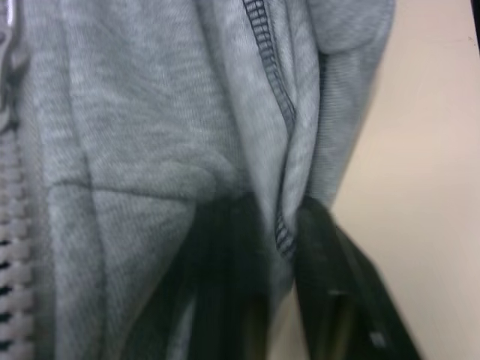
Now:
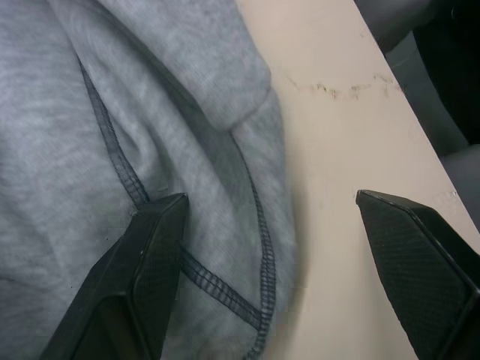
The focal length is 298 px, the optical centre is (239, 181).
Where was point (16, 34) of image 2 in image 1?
out of view
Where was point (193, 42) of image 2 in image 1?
out of view
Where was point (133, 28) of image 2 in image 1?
out of view
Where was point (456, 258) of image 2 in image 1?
on the gripper
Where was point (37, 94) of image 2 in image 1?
out of view
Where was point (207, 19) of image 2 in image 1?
out of view
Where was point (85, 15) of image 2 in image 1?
out of view
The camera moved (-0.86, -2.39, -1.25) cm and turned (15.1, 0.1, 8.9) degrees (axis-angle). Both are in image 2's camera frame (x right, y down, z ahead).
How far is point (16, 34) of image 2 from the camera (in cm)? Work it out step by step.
In image 1: out of view, so can't triangulate
Estimated depth ≈ 9.4 cm
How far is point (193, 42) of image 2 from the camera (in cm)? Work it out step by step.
In image 1: out of view, so can't triangulate
Estimated depth ≈ 9.1 cm
